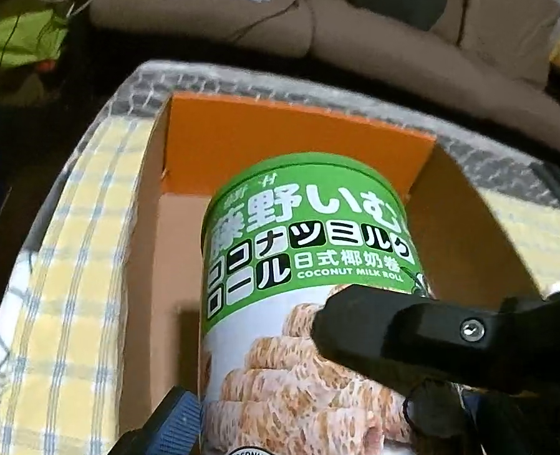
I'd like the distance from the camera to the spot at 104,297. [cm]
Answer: The spot at 104,297 sits about 23.7 centimeters away.
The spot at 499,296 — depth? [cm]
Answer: 24.2 centimeters, roughly.
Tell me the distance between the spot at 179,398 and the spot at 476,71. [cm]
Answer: Roughly 136.8 centimeters.
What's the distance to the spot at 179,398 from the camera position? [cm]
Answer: Depth: 9.8 centimeters.
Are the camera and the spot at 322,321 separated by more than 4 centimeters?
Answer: yes
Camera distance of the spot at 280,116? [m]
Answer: 0.286 meters from the camera.
